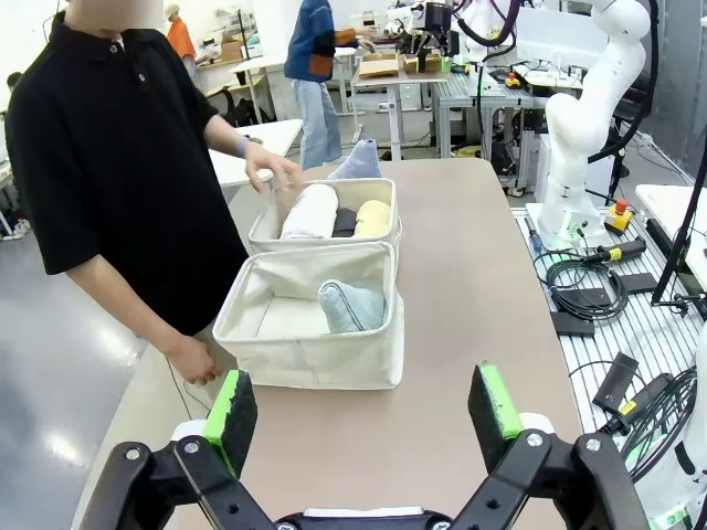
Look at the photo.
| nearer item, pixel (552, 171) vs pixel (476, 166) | pixel (552, 171) |
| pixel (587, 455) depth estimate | 0.083 metres |
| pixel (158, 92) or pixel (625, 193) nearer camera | pixel (158, 92) |
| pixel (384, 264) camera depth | 0.691 metres |
